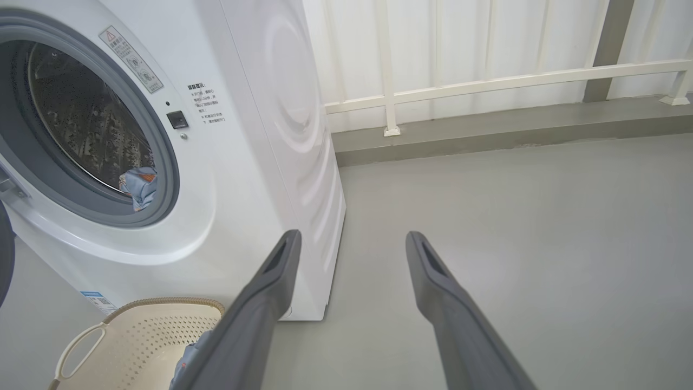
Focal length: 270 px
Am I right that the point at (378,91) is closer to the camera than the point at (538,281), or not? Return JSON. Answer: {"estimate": false}
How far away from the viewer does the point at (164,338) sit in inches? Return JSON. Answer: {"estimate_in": 18}
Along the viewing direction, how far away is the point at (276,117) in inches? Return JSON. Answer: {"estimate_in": 13}
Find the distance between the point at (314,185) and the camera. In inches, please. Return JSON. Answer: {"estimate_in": 18}
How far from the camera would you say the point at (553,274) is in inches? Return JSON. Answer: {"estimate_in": 18}
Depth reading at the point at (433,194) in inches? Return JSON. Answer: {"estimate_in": 26}
